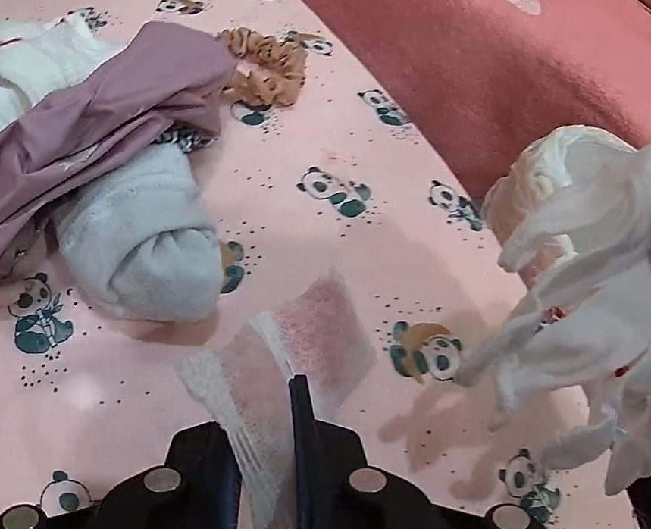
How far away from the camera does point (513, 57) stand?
14.92 inches

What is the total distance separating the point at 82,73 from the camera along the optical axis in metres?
0.179

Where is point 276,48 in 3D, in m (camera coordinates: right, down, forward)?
(-0.027, -0.131, 0.261)

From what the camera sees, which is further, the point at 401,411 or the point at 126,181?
the point at 401,411

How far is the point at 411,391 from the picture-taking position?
0.182 metres

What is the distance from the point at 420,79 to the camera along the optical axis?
443 millimetres

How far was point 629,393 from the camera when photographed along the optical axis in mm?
108

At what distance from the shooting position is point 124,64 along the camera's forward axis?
0.140 metres

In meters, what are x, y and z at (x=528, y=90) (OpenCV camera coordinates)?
(0.194, -0.162, 0.389)

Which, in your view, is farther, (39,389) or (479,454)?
(479,454)

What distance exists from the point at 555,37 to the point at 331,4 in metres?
0.237

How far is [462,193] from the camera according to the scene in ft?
0.845

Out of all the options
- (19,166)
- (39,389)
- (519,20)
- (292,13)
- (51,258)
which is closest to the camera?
(19,166)

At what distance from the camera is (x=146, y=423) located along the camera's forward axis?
14.7 cm

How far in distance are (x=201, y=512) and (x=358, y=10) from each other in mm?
485

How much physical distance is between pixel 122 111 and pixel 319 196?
11.0 cm

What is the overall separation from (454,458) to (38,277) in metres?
0.183

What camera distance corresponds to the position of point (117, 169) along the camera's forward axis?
14.4cm

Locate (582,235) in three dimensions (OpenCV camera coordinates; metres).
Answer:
(0.070, -0.008, 0.113)

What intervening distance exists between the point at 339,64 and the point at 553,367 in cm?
24.9

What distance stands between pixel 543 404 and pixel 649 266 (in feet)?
0.340

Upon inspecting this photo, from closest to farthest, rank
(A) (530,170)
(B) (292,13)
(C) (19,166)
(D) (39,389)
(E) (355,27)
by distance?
(C) (19,166) → (D) (39,389) → (A) (530,170) → (B) (292,13) → (E) (355,27)
